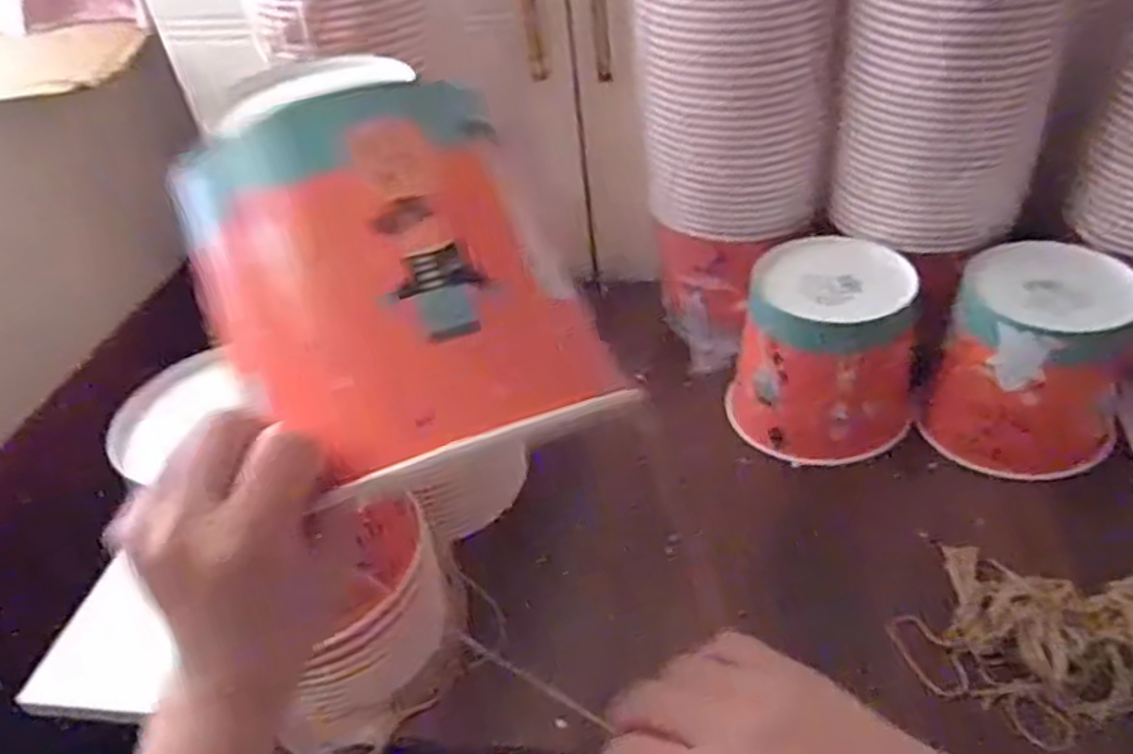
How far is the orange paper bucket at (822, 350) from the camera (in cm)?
73.6
